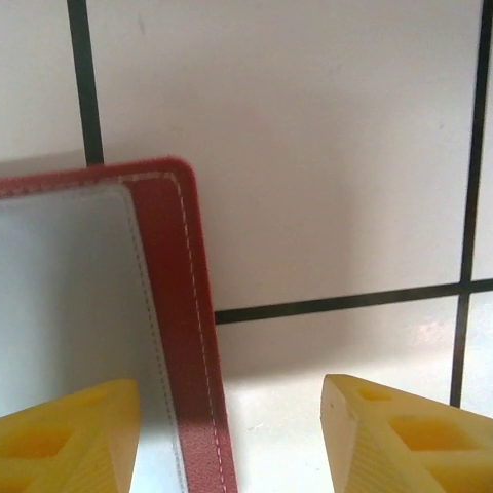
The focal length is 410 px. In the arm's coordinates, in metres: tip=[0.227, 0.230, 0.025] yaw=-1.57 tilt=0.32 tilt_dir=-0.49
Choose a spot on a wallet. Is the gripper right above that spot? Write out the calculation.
Wallet: at (47, 287)
Going straight down, the gripper lands at: (221, 371)
Error right in the picture ≈ -0.040 m
Error up in the picture ≈ 0.026 m
Picture right, in the arm's axes = (cos(yaw), sin(yaw)) = (cos(-1.57), sin(-1.57)) = (0.001, -1.000)
Picture up, in the arm's axes = (-sin(yaw), cos(yaw)) = (1.000, 0.001)
Move = error right × picture right + error up × picture up = -0.040 × (0.001, -1.000) + 0.026 × (1.000, 0.001) = (0.026, 0.040) m
Target = tip + move = (0.227, 0.230) + (0.026, 0.040) = (0.253, 0.270) m
Length of the move = √(0.026² + 0.040²) = 0.048 m
Lined up (within 0.02 m)? 0.048 ≥ 0.02, so no
